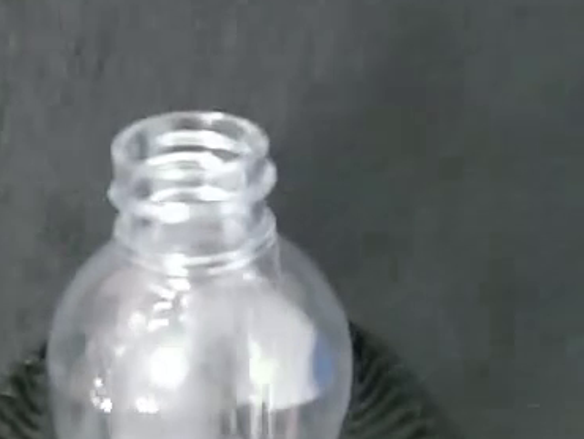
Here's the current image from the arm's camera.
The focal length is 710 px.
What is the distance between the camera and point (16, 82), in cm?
Approximately 14.0 centimetres.
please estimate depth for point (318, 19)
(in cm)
The camera is 14.4 centimetres from point (318, 19).
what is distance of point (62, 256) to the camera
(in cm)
15.5 centimetres or so.
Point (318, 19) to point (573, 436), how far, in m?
Straight line: 0.126 metres.
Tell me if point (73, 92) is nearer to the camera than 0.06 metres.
nope
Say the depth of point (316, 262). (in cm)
About 16.4 centimetres.
